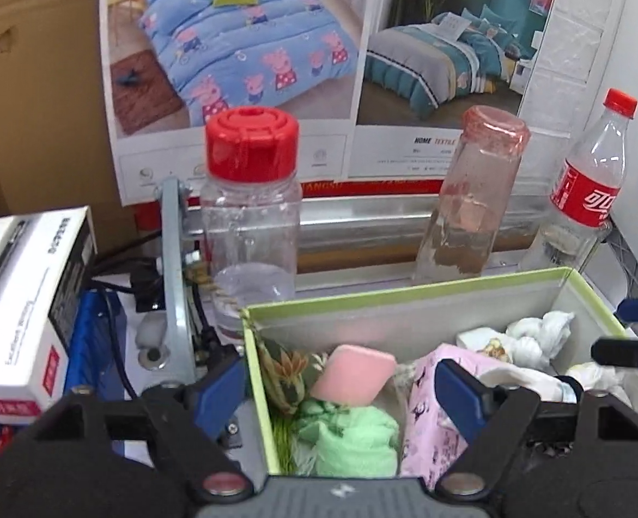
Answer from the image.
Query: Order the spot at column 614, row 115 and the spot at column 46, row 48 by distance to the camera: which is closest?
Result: the spot at column 46, row 48
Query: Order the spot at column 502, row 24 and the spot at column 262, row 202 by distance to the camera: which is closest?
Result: the spot at column 262, row 202
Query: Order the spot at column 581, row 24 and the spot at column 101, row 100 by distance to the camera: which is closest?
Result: the spot at column 101, row 100
